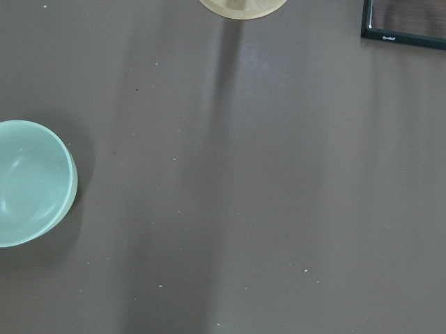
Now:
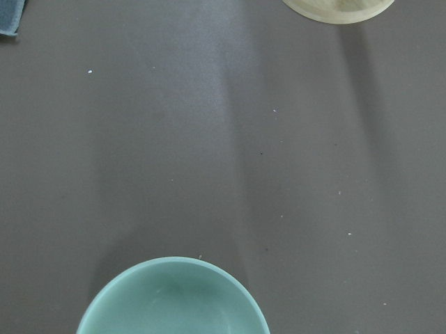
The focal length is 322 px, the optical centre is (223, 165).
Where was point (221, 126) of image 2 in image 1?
[117, 64]
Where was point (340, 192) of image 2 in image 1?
[179, 130]
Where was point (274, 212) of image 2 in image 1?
[129, 130]
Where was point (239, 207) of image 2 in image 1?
[107, 120]
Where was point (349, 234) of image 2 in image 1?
[174, 159]
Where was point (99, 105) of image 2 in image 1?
[43, 30]
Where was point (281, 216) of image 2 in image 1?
[133, 134]
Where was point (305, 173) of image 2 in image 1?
[160, 111]
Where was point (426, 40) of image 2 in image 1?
[286, 44]
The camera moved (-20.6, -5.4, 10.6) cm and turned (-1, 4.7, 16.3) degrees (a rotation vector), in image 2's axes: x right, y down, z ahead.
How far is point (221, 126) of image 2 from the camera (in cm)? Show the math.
Same point in image 1: (117, 64)
Lens distortion: small
Corrected for the turn = (117, 64) rotated by (1, -4.7, -16.3) degrees = (60, 93)
Disparity in x = 60 - 221 = -161 px
Pixels from centre = 60 - 223 = -163 px
Depth = (focal length · move right - pixels from centre · move ahead) / disparity = (322 · (-20.6) - (-163) · 10.6) / (-161) = (-6633.2 - (-1727.8)) / (-161) = -4905.4 / (-161) = 30.5 cm
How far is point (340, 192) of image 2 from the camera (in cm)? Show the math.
Same point in image 1: (179, 130)
Lens distortion: small
Corrected for the turn = (179, 130) rotated by (1, -4.7, -16.3) degrees = (143, 142)
Disparity in x = 143 - 340 = -197 px
Pixels from centre = 143 - 223 = -80 px
Depth = (focal length · move right - pixels from centre · move ahead) / disparity = (322 · (-20.6) - (-80) · 10.6) / (-197) = (-6633.2 - (-848)) / (-197) = -5785.2 / (-197) = 29.4 cm
